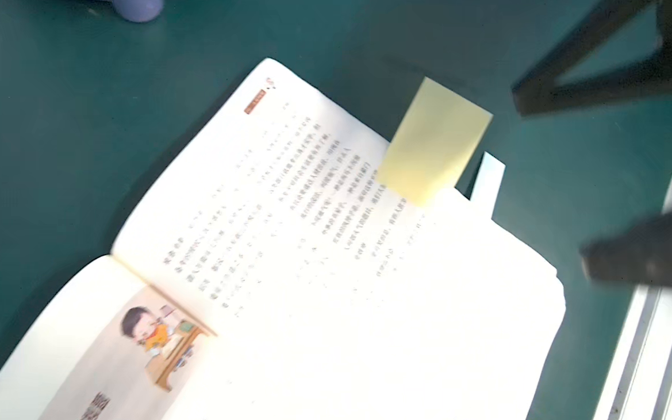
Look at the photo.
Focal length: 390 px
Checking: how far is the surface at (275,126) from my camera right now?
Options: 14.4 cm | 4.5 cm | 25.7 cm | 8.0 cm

25.7 cm

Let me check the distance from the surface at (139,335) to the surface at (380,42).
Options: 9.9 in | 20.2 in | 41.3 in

9.9 in

